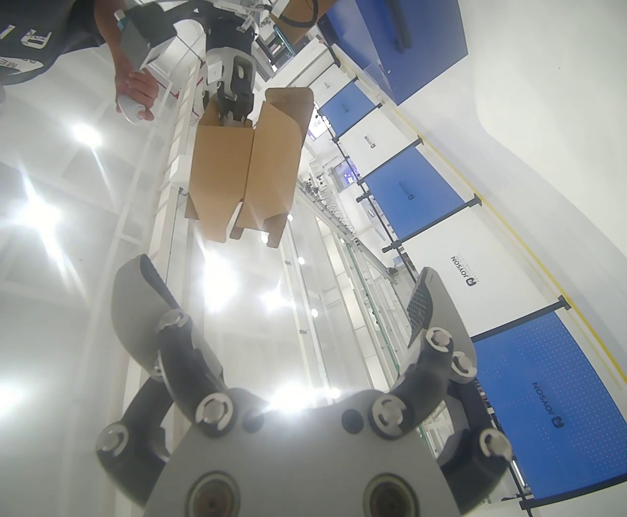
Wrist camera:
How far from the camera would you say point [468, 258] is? 2784 millimetres.
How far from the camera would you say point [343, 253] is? 6835 millimetres.
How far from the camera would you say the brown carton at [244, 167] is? 278 millimetres.
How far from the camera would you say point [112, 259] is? 4424 millimetres.
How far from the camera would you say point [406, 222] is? 3360 millimetres.
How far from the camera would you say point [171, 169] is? 6219 millimetres.
